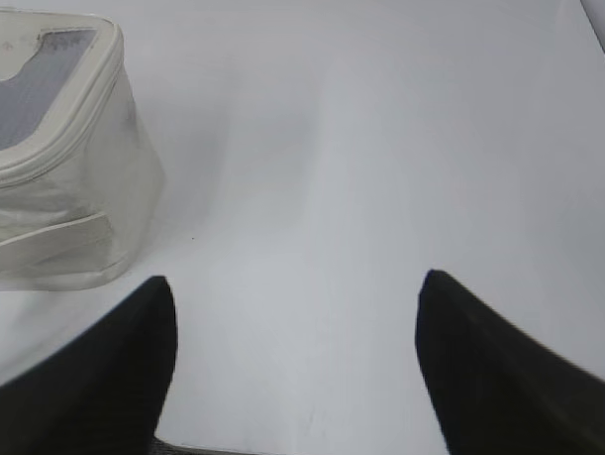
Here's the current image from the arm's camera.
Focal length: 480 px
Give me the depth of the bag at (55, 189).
28.2 centimeters
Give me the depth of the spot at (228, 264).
38.8 centimeters
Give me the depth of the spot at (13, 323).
36.0 centimeters
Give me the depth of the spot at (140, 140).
36.8 centimeters
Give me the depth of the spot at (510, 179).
43.6 centimeters
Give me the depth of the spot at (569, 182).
43.4 centimeters
